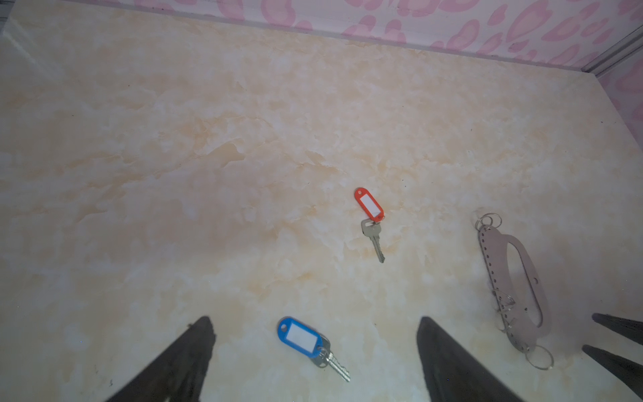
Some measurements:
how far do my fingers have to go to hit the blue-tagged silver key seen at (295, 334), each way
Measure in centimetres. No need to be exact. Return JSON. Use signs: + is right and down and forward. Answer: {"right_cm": -2, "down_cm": 13, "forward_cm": 9}
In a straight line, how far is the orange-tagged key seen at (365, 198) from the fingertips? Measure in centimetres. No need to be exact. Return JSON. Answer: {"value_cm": 22}
